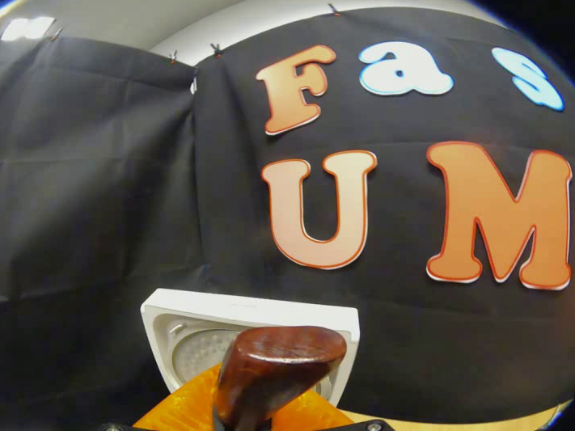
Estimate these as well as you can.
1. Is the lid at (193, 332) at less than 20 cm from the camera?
no
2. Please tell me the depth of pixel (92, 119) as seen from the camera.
62.7 cm
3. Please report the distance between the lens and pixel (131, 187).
73.8 cm
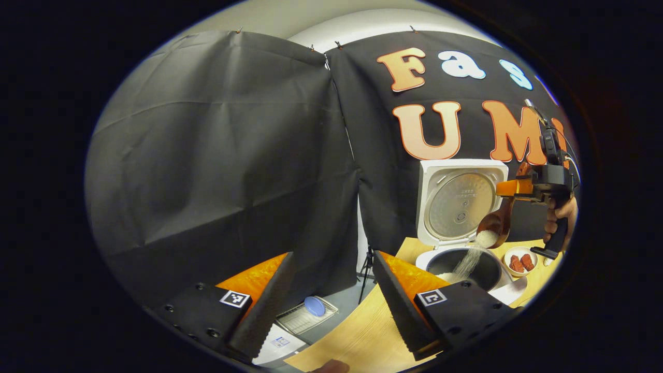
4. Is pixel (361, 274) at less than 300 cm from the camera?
yes
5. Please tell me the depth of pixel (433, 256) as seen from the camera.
32.7 cm
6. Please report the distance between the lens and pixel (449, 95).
46.7 cm
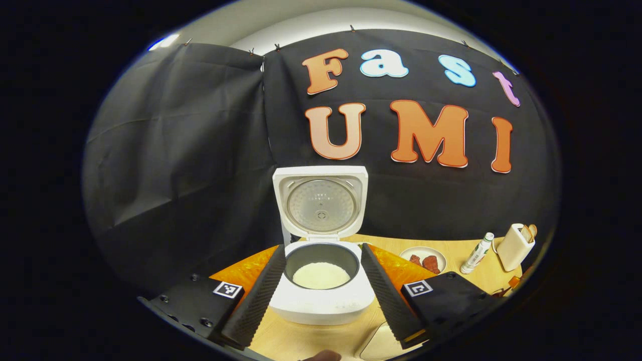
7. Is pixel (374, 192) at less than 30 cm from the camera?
no
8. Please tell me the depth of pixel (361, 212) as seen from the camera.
40.1 cm
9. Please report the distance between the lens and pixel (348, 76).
60.1 cm
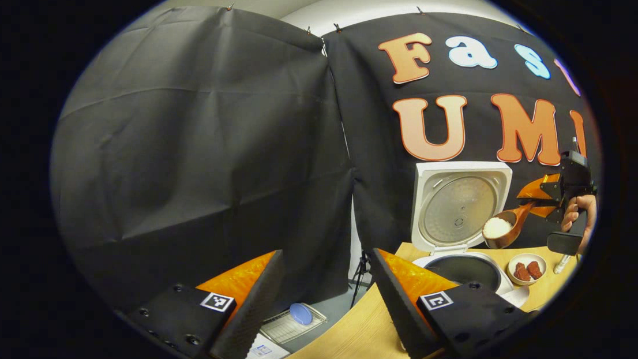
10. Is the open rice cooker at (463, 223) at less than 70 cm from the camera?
yes
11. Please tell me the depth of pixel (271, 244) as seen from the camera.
62.5 cm
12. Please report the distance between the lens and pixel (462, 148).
53.8 cm
